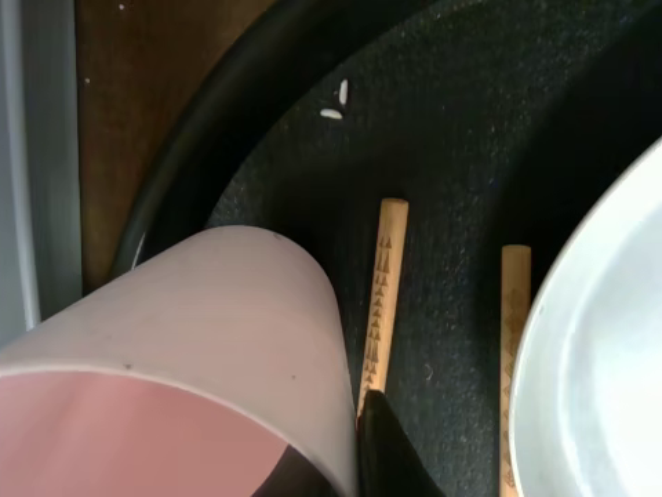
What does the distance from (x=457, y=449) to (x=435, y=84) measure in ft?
0.366

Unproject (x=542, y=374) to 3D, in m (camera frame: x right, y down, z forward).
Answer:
(0.055, 0.033, 0.114)

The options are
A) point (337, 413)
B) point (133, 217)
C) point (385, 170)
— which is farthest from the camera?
point (133, 217)

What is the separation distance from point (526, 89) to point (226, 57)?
8.4 centimetres

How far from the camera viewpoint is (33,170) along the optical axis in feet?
0.483

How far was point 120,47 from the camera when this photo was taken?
16.2 cm

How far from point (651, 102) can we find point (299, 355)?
3.99 inches

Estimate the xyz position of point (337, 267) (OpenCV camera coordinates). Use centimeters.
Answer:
(0.2, 0.6, 14.4)

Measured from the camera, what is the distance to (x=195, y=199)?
0.497 ft

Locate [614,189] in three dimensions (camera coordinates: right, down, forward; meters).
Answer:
(0.060, -0.012, 0.091)

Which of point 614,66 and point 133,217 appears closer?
point 614,66

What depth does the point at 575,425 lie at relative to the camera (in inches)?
4.75

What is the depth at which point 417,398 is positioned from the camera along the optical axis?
0.469 ft

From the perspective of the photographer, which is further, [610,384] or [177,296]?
[610,384]

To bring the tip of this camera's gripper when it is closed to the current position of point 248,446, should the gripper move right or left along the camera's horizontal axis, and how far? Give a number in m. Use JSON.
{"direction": "left", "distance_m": 0.026}

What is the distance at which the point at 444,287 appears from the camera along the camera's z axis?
132 millimetres

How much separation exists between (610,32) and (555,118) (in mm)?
22

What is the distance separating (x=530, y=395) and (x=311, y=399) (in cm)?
6.9

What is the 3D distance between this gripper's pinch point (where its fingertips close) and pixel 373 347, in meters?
0.047

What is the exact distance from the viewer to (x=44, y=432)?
0.316 feet

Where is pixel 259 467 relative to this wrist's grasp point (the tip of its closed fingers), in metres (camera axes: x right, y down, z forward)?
(-0.022, 0.022, 0.021)

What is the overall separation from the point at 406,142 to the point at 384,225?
2.5 cm

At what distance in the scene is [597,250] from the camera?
0.335ft

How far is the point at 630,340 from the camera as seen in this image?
0.372 ft

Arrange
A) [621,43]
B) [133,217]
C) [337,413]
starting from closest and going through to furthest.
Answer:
[337,413]
[621,43]
[133,217]

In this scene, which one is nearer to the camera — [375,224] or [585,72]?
[585,72]

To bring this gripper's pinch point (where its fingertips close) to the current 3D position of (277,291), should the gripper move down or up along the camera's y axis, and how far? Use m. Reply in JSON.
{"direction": "up", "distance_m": 0.025}
